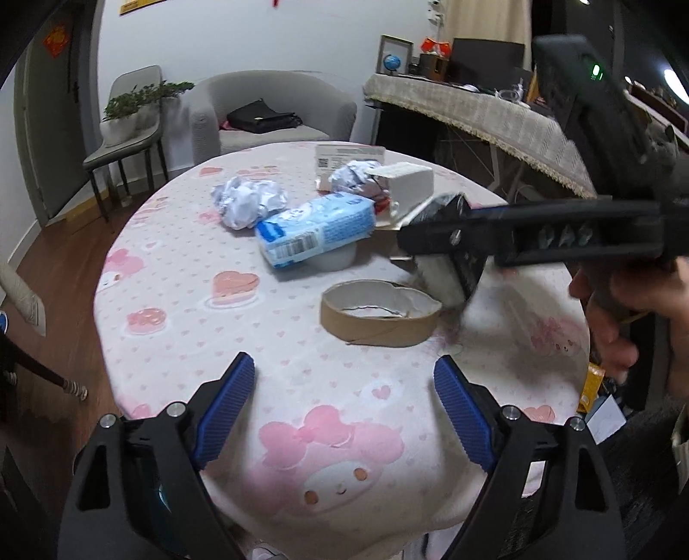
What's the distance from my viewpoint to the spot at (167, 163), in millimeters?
Somewhere near 1250 mm.

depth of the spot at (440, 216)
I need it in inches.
6.0 in from the camera.

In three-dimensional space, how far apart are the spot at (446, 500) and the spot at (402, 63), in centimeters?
Estimated: 195.6 cm.

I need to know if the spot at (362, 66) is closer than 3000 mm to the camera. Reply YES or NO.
YES

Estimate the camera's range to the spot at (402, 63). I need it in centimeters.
Estimated at 123.6 cm.

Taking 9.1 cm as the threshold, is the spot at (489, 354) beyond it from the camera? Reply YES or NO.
YES

